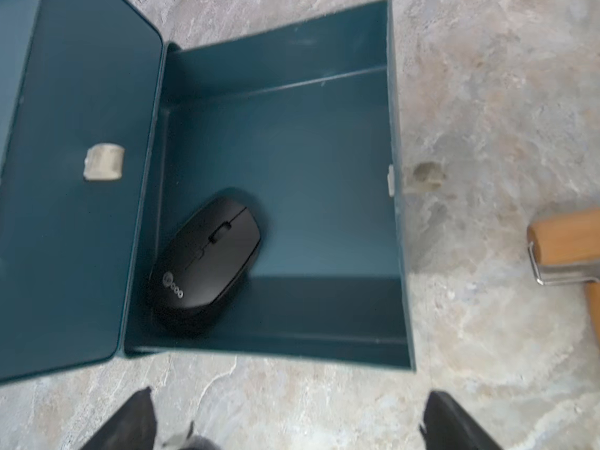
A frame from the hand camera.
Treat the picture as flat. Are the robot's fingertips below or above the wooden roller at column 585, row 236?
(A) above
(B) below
B

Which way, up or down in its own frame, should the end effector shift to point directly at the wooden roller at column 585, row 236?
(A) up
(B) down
B

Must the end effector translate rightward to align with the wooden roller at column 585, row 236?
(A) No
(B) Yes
B

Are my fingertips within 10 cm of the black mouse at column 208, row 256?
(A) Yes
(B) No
B

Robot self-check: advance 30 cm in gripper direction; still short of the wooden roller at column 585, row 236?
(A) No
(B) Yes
A

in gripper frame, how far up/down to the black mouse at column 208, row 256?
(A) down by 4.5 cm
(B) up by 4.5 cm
A

